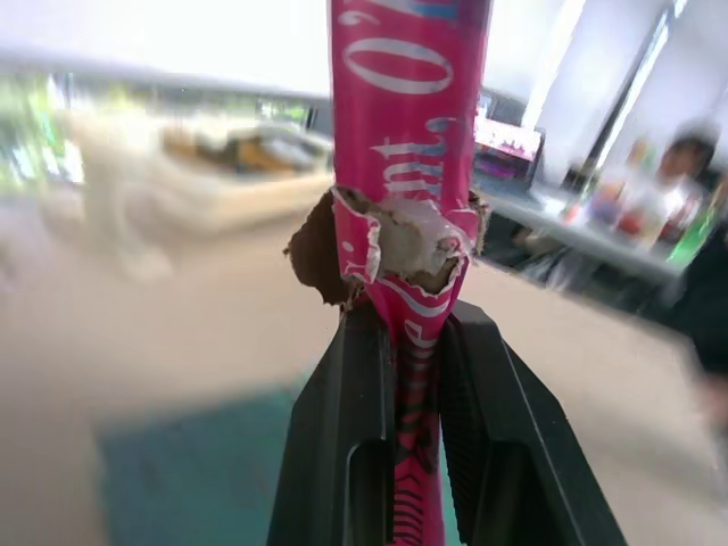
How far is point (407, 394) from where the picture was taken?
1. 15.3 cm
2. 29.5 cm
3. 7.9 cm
3. 7.9 cm
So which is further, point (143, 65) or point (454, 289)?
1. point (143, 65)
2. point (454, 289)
1. point (143, 65)
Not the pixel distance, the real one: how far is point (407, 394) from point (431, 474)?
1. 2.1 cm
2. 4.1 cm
1. 2.1 cm
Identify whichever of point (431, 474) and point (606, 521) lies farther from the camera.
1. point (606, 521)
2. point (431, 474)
2. point (431, 474)
